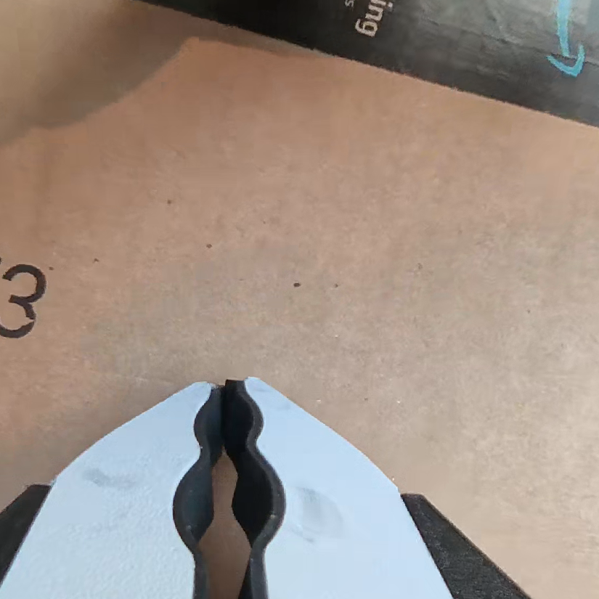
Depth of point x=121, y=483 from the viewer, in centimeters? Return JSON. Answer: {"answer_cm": 8.9}
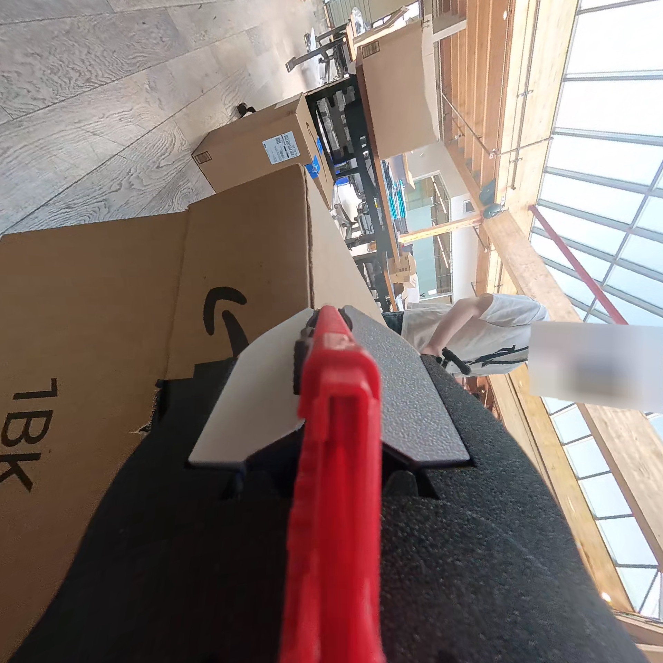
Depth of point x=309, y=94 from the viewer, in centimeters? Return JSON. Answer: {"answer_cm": 164.7}
